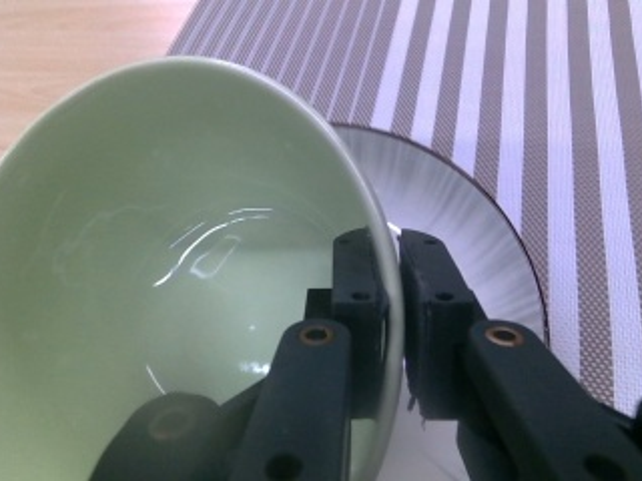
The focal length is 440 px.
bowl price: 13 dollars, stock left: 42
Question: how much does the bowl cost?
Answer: 13 dollars

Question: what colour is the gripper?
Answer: black

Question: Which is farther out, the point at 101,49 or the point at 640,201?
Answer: The point at 101,49

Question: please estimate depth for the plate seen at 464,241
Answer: 0.172 meters

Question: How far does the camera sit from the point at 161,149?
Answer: 0.151 meters

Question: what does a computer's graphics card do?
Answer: it handles drawing images and video for the screen.

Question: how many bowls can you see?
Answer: there is one bowl.

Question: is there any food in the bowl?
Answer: no, it's empty

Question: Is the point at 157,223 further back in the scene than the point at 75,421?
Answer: Yes

